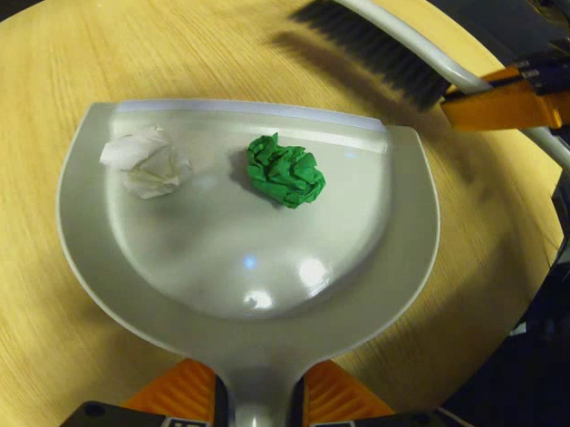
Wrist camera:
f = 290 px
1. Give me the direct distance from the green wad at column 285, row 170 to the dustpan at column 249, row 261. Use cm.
~5.9 cm
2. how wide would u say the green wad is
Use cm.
~4.8 cm
